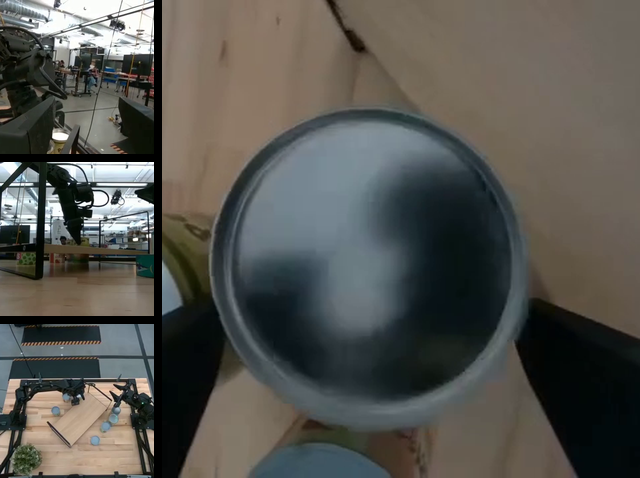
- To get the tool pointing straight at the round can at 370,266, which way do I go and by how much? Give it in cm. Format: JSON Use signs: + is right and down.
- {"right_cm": -0.4, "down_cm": -2.0}
